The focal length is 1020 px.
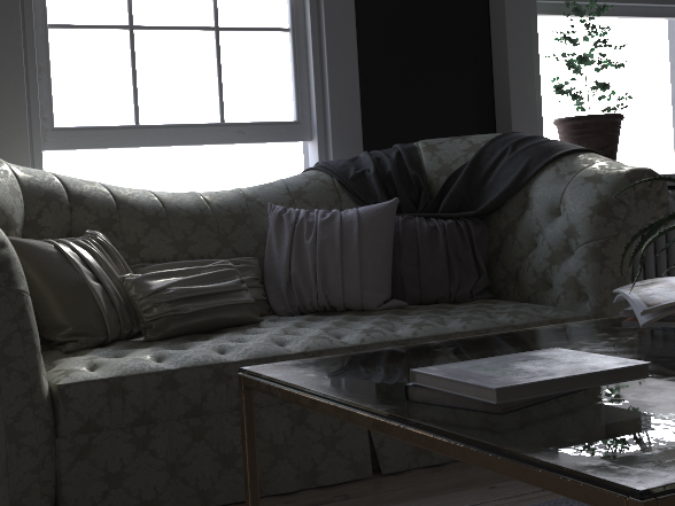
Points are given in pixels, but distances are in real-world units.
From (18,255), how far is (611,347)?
80.0 inches

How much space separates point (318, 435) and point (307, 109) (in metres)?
2.20

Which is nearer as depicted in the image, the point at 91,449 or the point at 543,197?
the point at 91,449

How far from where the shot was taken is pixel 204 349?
10.5ft

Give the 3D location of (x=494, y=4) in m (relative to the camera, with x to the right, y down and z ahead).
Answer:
(0.85, -1.35, 5.58)

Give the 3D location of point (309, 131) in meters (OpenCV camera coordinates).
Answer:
(-0.14, -0.60, 5.02)

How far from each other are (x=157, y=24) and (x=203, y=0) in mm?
267

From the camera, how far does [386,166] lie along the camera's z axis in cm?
449

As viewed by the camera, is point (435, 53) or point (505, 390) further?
point (435, 53)

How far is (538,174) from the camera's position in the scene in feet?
13.7

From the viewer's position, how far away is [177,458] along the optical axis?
302 centimetres

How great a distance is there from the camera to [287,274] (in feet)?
13.1

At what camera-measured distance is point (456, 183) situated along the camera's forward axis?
14.2 feet

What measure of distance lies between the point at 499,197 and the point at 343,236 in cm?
68

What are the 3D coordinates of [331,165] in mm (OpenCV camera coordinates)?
(-29, -386, 4506)

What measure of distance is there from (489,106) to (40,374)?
11.3ft

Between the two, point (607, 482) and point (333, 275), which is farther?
point (333, 275)

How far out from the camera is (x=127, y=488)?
292 centimetres

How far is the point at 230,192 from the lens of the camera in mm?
4304

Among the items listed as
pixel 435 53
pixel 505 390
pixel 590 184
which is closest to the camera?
pixel 505 390

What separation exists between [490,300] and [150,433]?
1.65 meters

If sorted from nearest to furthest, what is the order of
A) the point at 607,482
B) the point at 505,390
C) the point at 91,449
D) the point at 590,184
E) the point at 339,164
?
the point at 607,482, the point at 505,390, the point at 91,449, the point at 590,184, the point at 339,164

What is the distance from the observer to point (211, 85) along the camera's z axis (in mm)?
4788
